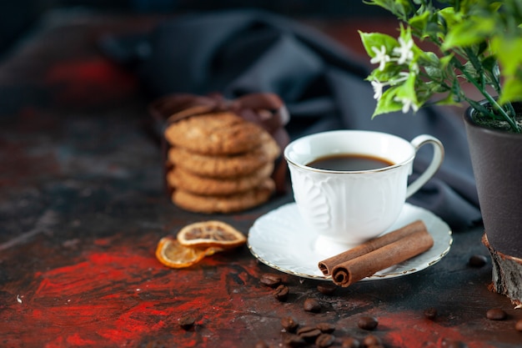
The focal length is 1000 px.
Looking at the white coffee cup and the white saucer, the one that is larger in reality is the white saucer.
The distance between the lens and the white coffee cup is 0.681 m.
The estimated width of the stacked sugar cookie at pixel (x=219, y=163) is 0.088 m.
